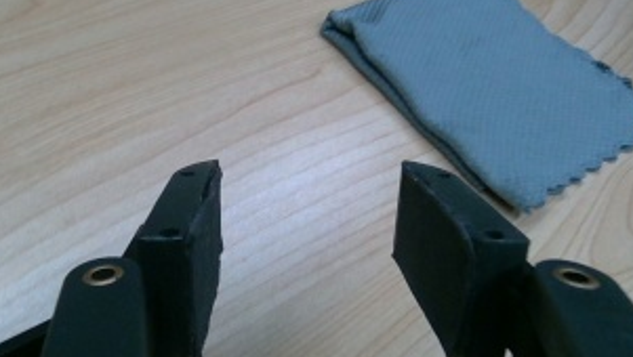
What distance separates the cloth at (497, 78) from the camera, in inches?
Roughly 9.1 inches.
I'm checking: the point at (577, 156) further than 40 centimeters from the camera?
No.
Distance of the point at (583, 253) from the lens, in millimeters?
Roughly 181 millimeters.
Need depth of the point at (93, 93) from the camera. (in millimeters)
Roughly 169 millimeters.
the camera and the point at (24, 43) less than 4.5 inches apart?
No.
